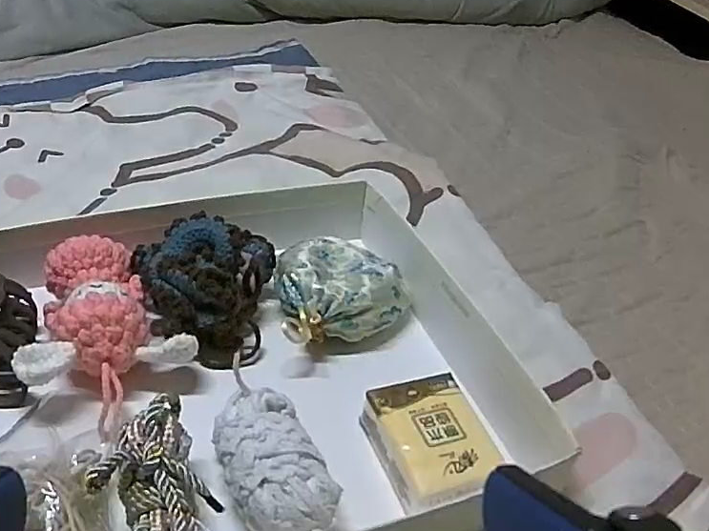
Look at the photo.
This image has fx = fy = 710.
Which direction should a lid resting on the pink crocheted toy be shifted in the image to cover the grey knitted roll instead, left or right?
[A] left
[B] right
=> [B] right
Which side of the shallow white box near (x=472, y=324) do I nudge, right or left, so it ends up farther from the middle of the image?
[A] left
[B] right
=> [A] left
Suppose a gust pushed the patterned pouch leftward in the camera's view. Would that bring it nearer to the pink crocheted toy side to side?
[A] yes
[B] no
=> [A] yes
Hooking the shallow white box near (x=472, y=324) and towing it rightward across the picture would take it which way, away from the centre or toward the centre?
[A] away from the centre
[B] toward the centre
=> [A] away from the centre
